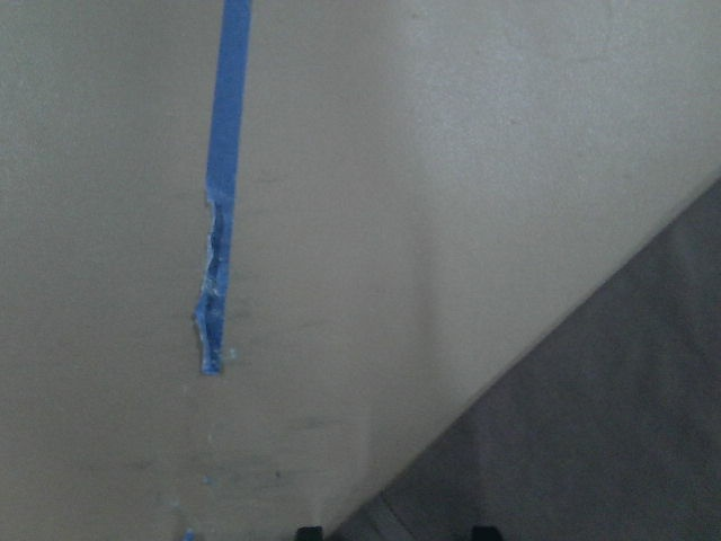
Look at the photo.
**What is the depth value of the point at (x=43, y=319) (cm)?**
Estimated at 16.6 centimetres.

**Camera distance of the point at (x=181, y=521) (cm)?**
Looks like 15.7 centimetres.

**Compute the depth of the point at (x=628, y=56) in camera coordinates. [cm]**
It's roughly 18.6 centimetres from the lens.

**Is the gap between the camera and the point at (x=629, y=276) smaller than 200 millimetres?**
Yes.

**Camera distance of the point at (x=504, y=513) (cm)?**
Maybe 16.0 centimetres.

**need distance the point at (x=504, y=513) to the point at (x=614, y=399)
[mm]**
50 millimetres or so.

